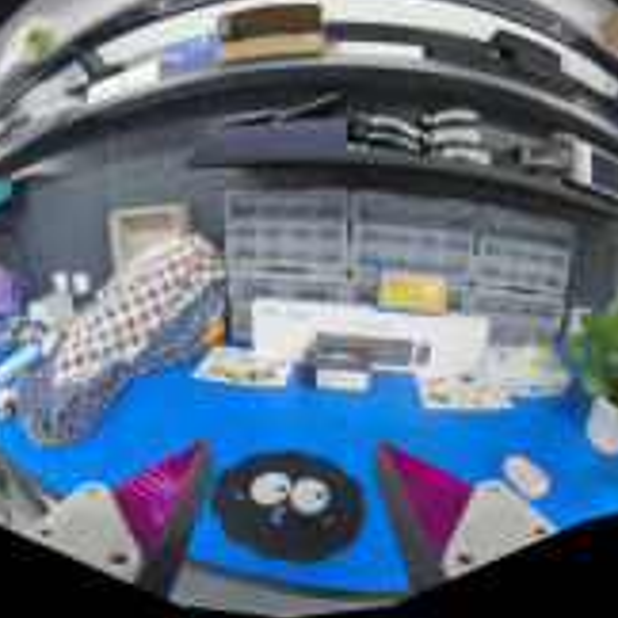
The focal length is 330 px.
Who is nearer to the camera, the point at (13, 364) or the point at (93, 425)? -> The point at (93, 425).
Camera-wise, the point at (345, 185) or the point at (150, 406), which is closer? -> The point at (150, 406).
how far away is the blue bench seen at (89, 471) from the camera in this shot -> 40 cm.
